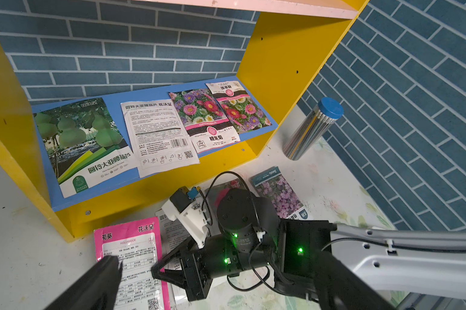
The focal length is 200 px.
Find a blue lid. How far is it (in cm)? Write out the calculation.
Location: (328, 104)
Edge pixels: (321, 99), (339, 117)
Span in pixels = √((339 - 321)² + (117 - 99)²) = 25 px
Real span ≈ 6.5 cm
Depth = focal length × real span / span in pixels = 200 × 6.5 / 25 = 52.0 cm
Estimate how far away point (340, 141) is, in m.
0.798
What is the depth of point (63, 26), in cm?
41.6
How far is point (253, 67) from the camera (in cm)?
55.6
